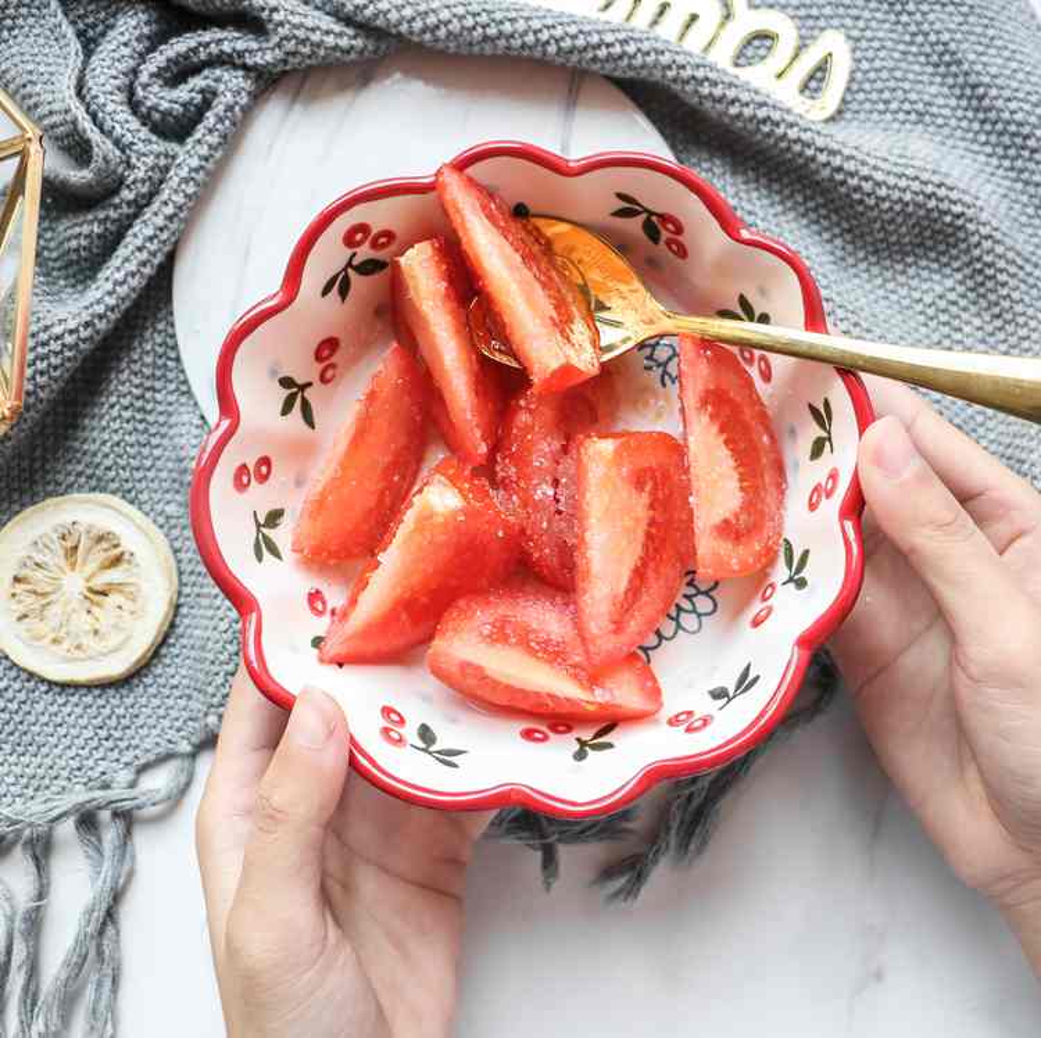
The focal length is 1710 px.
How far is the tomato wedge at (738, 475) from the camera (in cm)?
43.9
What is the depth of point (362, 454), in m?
0.445
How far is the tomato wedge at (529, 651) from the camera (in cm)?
43.3
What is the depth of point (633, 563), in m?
0.434
